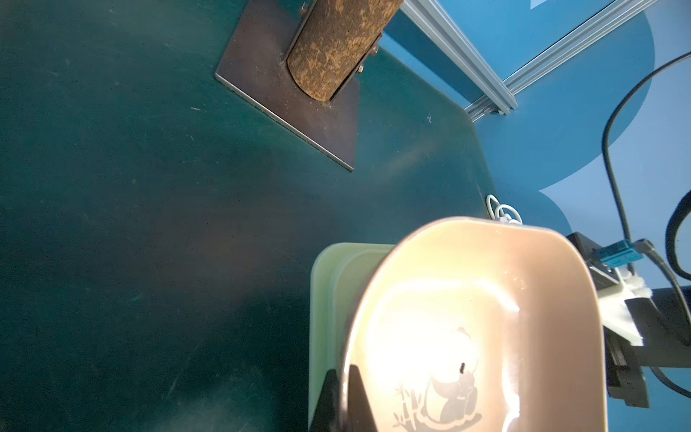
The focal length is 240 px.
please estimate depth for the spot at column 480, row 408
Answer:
about 14.8 cm
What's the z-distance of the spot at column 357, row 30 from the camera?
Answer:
about 18.8 cm
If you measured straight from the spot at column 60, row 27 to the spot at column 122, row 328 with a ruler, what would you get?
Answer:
about 15.5 cm
